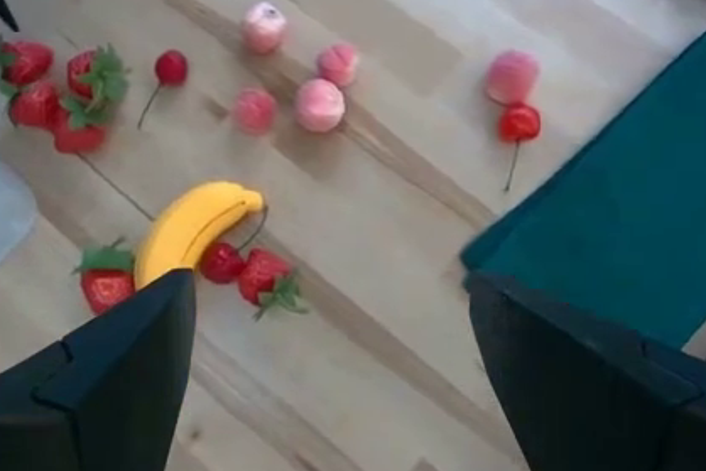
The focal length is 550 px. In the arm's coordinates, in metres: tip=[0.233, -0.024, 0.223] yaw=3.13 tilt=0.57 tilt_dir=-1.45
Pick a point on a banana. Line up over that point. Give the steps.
Banana: at (195, 228)
Where the gripper would land: (346, 306)
Offset right in the picture ≈ -0.089 m
Offset up in the picture ≈ 0.044 m
Picture right, in the arm's axes = (cos(yaw), sin(yaw)) = (cos(3.13), sin(3.13)) = (-1.000, 0.012)
Picture up, in the arm's axes = (-sin(yaw), cos(yaw)) = (-0.012, -1.000)
Move = offset right · picture right + offset up · picture up = -0.089 · (-1.000, 0.012) + 0.044 · (-0.012, -1.000) = (0.088, -0.045) m
Goal = tip + move = (0.233, -0.024) + (0.088, -0.045) = (0.321, -0.069) m
Length of the move = √(0.088² + (-0.045)²) = 0.099 m
Lined up before the move (within 0.02 m)? 0.099 ≥ 0.02, so no
